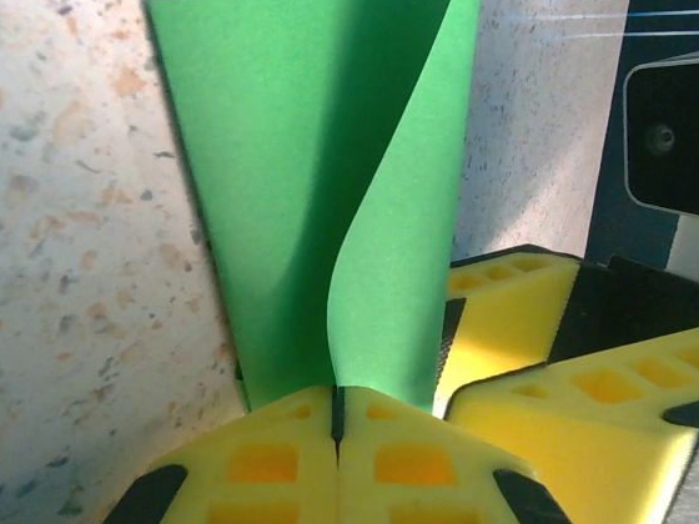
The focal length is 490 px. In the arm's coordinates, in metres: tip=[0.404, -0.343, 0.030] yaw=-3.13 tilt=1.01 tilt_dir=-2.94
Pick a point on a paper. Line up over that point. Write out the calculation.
Paper: at (308, 161)
Where the gripper would land: (273, 385)
Error right in the image: about 0.002 m
Error up in the image: about 0.047 m
Image right, in the arm's axes = (cos(yaw), sin(yaw)) = (cos(-3.13), sin(-3.13)) = (-1.000, -0.012)
Image up, in the arm's axes = (-sin(yaw), cos(yaw)) = (0.012, -1.000)
Move = error right * image right + error up * image up = 0.002 * (-1.000, -0.012) + 0.047 * (0.012, -1.000) = (-0.001, -0.047) m
New position = tip + move = (0.404, -0.343) + (-0.001, -0.047) = (0.403, -0.390) m
Distance to move = sqrt((-0.001)^2 + (-0.047)^2) = 0.047 m
Lined up before the move (within 0.02 m)? 0.047 >= 0.02, so no
